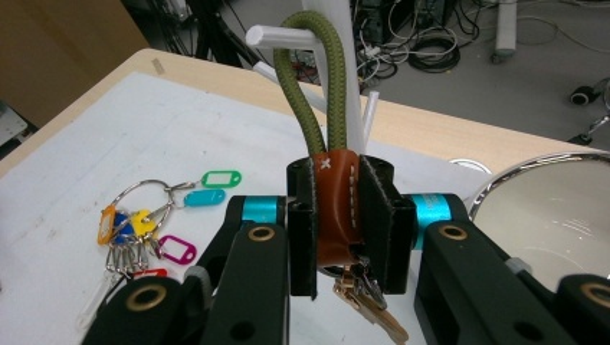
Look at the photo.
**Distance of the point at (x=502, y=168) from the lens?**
31.0 centimetres

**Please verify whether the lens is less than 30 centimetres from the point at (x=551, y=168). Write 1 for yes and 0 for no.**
1

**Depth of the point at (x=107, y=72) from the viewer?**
167.7 centimetres

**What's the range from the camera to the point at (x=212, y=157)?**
38.3 centimetres

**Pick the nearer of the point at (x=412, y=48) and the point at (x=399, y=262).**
the point at (x=399, y=262)

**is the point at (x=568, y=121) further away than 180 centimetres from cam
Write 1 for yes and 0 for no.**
0

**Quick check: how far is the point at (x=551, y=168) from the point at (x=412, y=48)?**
141.1 centimetres

